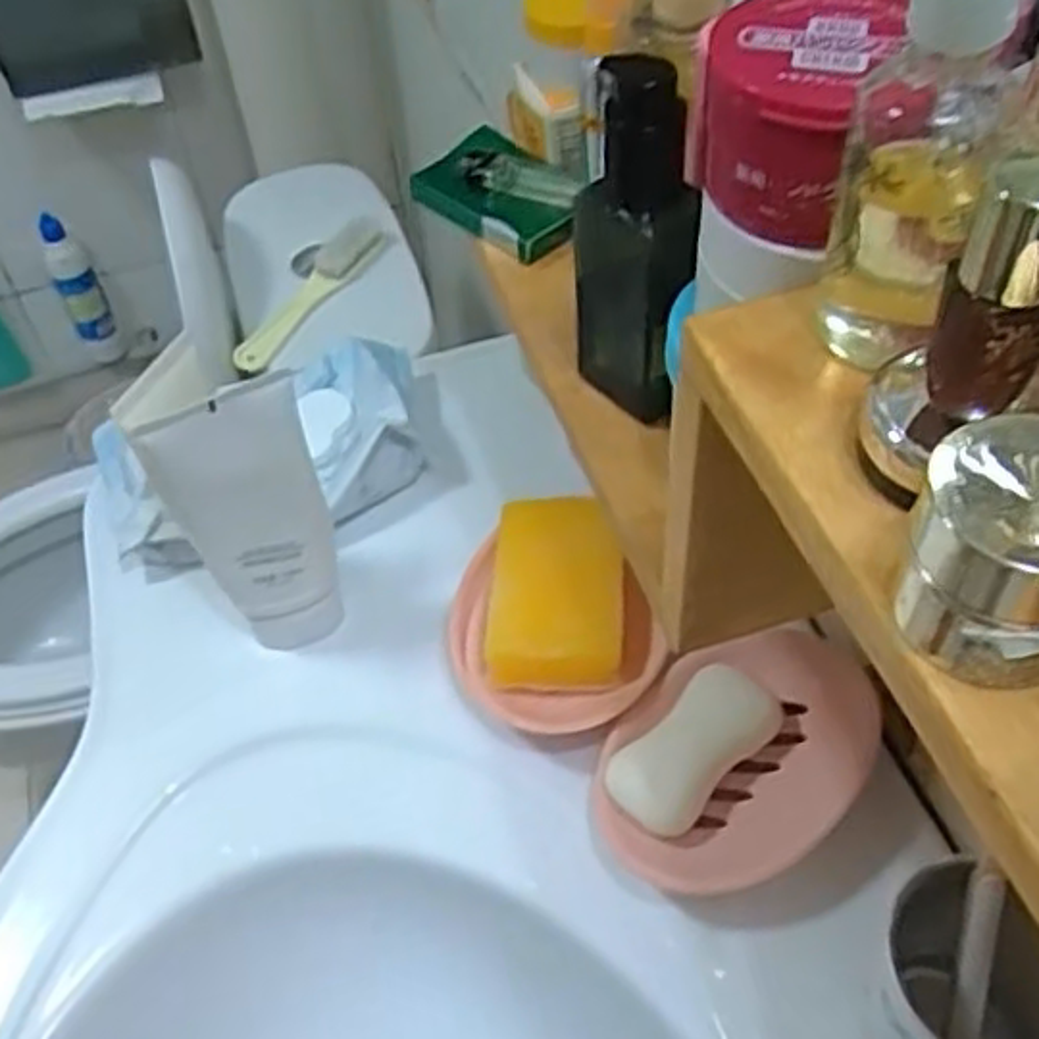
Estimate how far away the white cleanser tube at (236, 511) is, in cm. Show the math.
Edge pixels: (218, 390), (291, 650)
Physical size ≈ 14.1 cm
Apparent size = √((291 - 218)² + (650 - 390)²) = 270 px
Focal length ≈ 1110 px
Depth = focal length × physical size / apparent size = 1110 × 14.1 / 270 = 58.0 cm
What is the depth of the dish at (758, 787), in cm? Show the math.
Edge pixels: (599, 759), (877, 759)
Physical size ≈ 13.4 cm
Apparent size = 877 - 599 = 278 px
Depth = focal length × physical size / apparent size = 1110 × 13.4 / 278 = 53.5 cm
